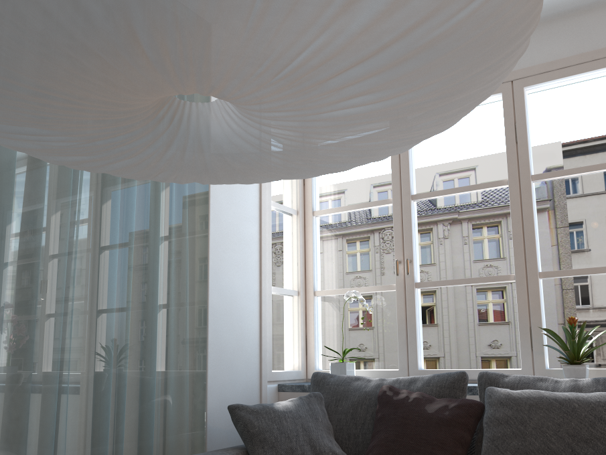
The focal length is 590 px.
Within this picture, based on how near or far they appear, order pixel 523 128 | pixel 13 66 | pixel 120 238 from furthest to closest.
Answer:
pixel 523 128 → pixel 120 238 → pixel 13 66

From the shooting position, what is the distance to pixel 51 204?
91.6 inches

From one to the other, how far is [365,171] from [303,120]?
100ft

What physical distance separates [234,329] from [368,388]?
0.81m

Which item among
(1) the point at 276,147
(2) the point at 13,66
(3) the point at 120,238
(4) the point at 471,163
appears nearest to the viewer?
(2) the point at 13,66

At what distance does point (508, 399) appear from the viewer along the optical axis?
2.35m

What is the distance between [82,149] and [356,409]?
1.85 metres

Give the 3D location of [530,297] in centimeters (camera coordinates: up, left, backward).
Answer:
(-37, -120, -309)

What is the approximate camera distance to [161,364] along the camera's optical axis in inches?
106

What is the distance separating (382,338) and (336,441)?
62.0m

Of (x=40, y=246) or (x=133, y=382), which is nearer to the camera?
(x=40, y=246)

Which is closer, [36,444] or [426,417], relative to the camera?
[36,444]

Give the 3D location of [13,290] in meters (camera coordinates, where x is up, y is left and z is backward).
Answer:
(-0.23, 1.05, -2.14)

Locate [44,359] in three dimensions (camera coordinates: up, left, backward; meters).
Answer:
(-0.49, 0.97, -2.20)

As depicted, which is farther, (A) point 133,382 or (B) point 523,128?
(B) point 523,128

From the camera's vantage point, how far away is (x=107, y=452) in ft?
7.78

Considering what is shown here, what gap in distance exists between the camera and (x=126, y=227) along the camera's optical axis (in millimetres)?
2633

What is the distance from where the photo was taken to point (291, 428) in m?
2.59

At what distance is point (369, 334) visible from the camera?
63991 millimetres

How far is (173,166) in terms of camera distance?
5.12 ft

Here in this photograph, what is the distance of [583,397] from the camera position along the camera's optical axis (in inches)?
87.6

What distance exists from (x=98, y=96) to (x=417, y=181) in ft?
210

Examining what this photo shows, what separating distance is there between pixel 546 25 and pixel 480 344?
58.1 meters
